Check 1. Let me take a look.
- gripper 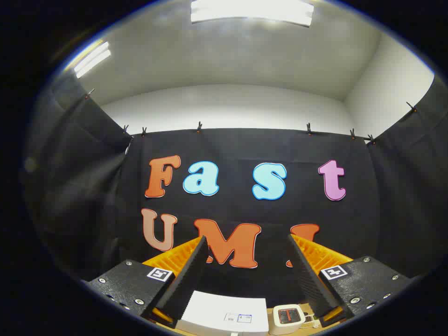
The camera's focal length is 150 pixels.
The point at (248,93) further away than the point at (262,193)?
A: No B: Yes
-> B
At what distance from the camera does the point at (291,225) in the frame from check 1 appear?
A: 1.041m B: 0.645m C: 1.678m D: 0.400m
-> B
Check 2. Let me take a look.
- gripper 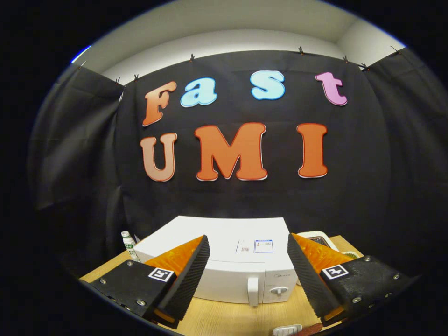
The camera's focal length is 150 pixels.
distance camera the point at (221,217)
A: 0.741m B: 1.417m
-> A
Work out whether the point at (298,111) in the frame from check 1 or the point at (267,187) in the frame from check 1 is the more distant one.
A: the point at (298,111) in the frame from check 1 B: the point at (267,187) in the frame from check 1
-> A
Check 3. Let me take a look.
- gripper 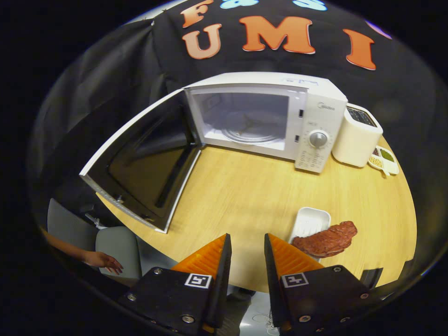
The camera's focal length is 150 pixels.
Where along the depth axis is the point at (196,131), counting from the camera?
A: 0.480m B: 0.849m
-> A
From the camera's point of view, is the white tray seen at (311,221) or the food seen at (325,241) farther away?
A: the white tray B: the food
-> A
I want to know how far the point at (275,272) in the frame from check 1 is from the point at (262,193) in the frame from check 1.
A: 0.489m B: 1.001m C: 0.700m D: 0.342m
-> A
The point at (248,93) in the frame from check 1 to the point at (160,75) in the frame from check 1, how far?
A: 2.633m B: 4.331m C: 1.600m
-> C
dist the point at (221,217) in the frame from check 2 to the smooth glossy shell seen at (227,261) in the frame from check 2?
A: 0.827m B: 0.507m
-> B
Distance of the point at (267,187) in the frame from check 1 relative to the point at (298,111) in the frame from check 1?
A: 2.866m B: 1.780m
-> B
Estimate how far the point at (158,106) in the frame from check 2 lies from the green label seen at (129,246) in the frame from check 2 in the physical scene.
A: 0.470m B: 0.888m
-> B
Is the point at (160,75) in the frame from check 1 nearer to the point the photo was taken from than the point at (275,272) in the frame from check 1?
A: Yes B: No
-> B
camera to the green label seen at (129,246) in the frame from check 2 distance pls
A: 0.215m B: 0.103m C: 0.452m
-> C
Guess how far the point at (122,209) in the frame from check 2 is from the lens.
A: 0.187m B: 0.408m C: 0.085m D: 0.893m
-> D
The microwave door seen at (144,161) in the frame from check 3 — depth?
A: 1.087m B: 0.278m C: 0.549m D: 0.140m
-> B
